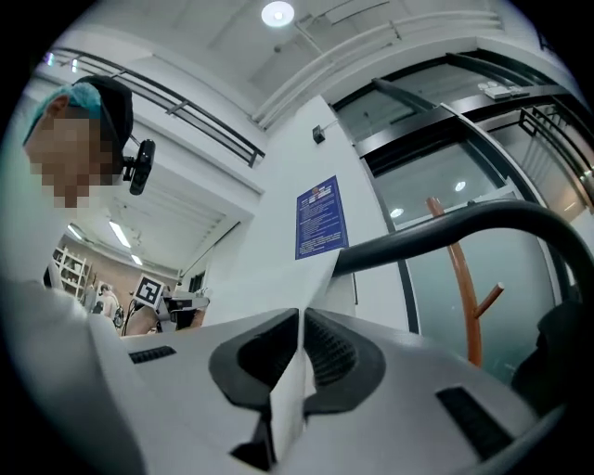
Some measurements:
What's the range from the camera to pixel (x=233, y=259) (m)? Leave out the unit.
1.395

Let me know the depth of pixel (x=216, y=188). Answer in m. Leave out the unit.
1.128

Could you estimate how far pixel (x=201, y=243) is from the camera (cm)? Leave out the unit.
255.4

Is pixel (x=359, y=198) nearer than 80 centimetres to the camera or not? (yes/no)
Yes

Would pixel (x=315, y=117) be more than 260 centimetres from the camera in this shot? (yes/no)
No

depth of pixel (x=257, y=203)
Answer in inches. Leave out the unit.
57.3

